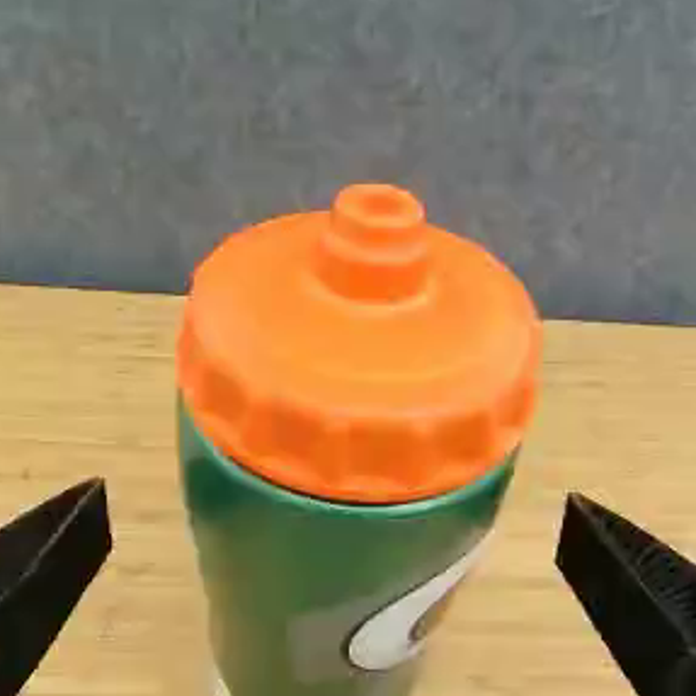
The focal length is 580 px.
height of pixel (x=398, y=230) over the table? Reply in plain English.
Pixel (x=398, y=230) is 8.5 inches above the table.
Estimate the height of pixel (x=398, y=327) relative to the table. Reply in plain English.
Measured up from the table, pixel (x=398, y=327) is at 8.0 inches.
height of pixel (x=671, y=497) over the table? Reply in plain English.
Pixel (x=671, y=497) is 0.0 inches above the table.
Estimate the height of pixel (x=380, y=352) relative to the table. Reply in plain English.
Pixel (x=380, y=352) is 8.0 inches above the table.
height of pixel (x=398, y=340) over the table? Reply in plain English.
Pixel (x=398, y=340) is 8.0 inches above the table.
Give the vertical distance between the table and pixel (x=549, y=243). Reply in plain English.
Relative to the table, the height of pixel (x=549, y=243) is 1.9 inches.
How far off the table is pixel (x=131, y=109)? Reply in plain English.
Pixel (x=131, y=109) is 4.9 inches above the table.
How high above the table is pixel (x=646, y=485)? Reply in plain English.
Relative to the table, the height of pixel (x=646, y=485) is 0.0 inches.
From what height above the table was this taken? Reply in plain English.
The camera is 10.3 inches above the table.
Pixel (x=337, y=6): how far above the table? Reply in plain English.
Pixel (x=337, y=6) is 7.5 inches above the table.
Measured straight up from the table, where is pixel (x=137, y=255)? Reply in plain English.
Relative to the table, the height of pixel (x=137, y=255) is 0.6 inches.
